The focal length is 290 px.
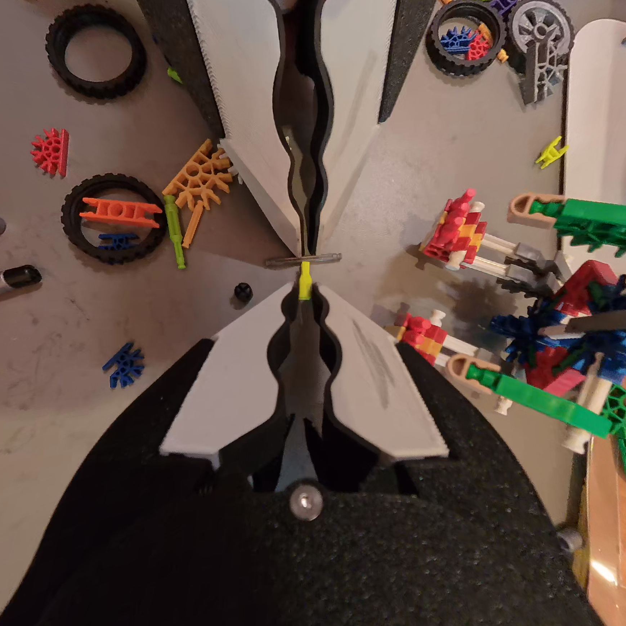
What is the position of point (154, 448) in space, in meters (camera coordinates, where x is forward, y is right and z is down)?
(0.063, -0.035, 0.030)

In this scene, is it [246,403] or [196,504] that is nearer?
[196,504]

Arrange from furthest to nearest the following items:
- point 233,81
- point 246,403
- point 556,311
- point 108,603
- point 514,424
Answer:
point 514,424, point 556,311, point 233,81, point 246,403, point 108,603

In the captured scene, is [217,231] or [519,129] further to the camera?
[519,129]

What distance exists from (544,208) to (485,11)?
0.523 feet

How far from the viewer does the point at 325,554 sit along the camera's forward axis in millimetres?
45

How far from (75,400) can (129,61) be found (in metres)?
0.178

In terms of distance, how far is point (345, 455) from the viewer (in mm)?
73

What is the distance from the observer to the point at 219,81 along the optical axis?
9.5 cm

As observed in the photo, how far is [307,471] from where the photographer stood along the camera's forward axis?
0.151 meters

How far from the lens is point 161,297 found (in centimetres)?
14.8

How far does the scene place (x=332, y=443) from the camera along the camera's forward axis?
75 millimetres

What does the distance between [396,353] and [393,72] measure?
0.098 meters

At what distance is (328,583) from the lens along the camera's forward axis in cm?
4.2

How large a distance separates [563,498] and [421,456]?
17.6 centimetres

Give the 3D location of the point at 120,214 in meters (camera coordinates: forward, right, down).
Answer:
(0.138, -0.092, -0.047)

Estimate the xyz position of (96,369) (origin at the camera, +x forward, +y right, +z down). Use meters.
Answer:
(0.141, -0.108, 0.028)

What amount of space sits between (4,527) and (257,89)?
217mm

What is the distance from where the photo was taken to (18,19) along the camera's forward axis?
14.8 centimetres

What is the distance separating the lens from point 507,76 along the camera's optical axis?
18.4 centimetres

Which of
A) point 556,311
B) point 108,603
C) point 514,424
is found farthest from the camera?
point 514,424

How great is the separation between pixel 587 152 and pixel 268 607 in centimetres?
26.6

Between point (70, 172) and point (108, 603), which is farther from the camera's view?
point (70, 172)
